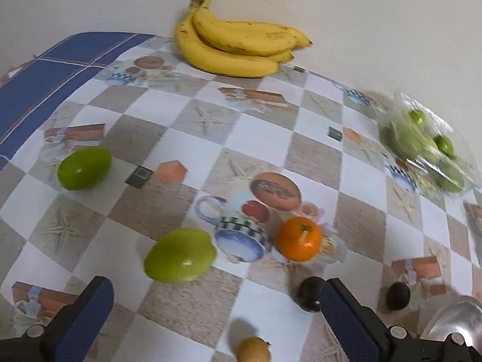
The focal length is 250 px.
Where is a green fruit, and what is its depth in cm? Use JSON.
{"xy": [180, 255], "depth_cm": 16.7}
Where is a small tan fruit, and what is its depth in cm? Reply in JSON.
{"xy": [253, 354], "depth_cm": 14.6}
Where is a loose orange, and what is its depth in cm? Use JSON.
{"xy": [299, 238], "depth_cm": 18.2}
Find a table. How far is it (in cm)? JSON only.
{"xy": [315, 147], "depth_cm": 27.4}
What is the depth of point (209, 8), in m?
0.35
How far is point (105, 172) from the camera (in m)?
0.23
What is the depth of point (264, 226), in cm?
22.0
